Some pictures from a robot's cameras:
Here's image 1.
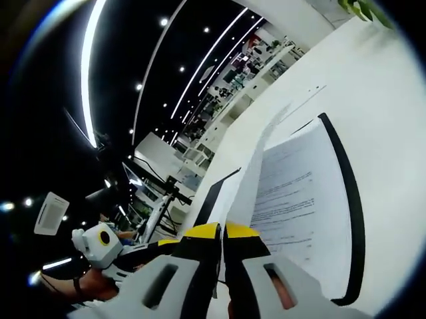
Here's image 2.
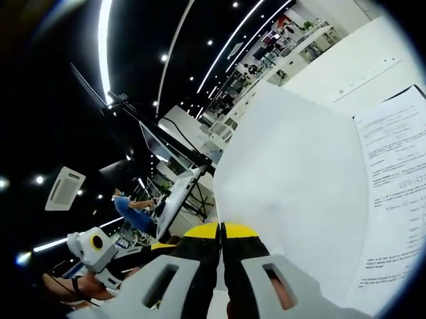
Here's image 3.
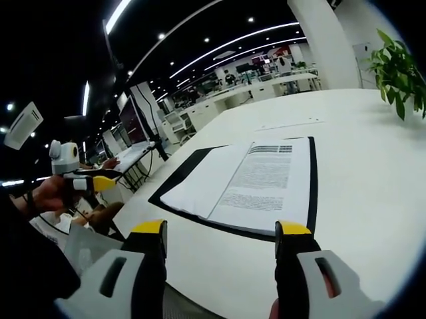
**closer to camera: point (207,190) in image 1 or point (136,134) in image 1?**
Point (207,190) in image 1

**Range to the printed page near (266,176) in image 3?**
Approximately 0.29 m

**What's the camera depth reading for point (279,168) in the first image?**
Approximately 0.25 m

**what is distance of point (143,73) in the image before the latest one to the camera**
Approximately 2.30 m

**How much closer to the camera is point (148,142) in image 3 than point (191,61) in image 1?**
3.24 m

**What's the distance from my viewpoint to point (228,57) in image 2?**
Approximately 4.51 m

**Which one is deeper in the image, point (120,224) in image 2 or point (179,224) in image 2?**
Point (120,224) in image 2

